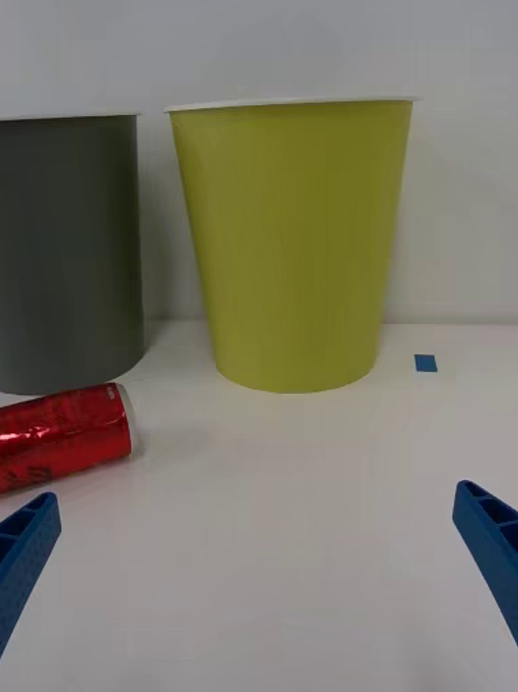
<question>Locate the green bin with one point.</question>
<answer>x=293, y=244</answer>
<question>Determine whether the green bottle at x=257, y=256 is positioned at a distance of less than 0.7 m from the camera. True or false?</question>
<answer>I don't see any green bottle in this image.</answer>
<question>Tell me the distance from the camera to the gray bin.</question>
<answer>about 0.424 m</answer>
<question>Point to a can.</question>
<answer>x=47, y=438</answer>
